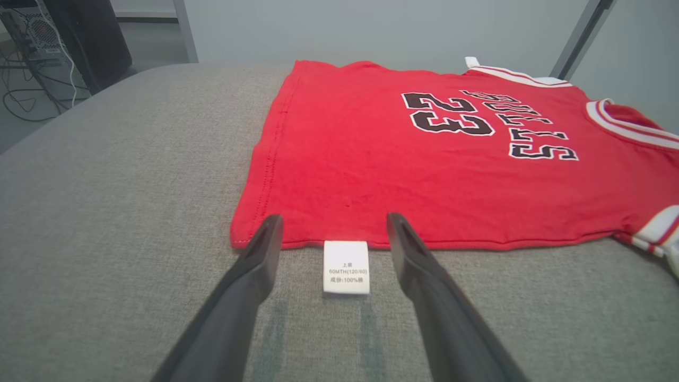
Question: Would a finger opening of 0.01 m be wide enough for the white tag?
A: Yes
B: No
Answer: B

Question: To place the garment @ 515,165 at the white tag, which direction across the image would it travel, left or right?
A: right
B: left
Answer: B

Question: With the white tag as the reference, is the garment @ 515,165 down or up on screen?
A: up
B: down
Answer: A

